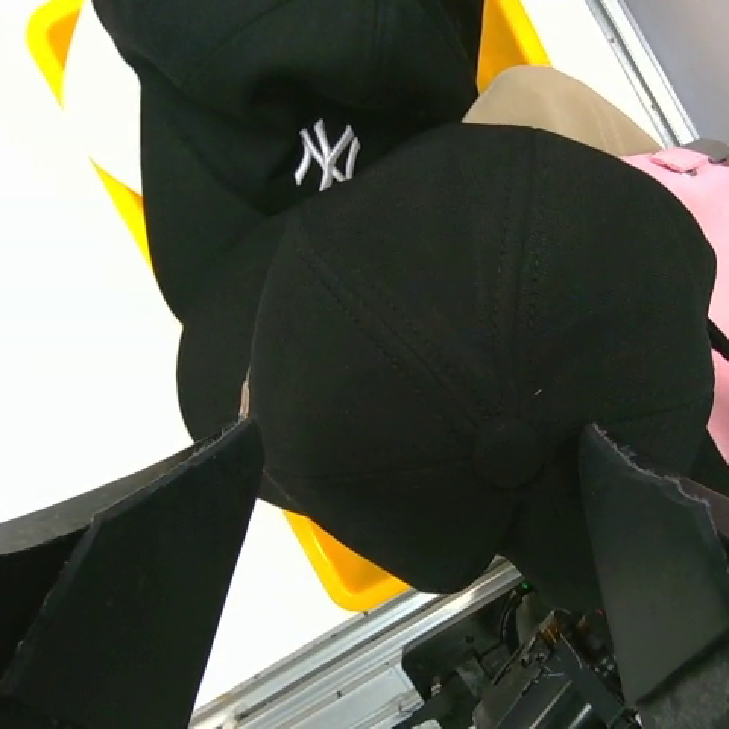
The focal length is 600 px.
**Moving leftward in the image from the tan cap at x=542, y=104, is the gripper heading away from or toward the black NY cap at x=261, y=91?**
Toward

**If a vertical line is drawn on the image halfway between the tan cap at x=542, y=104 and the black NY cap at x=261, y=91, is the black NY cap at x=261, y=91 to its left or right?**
Left

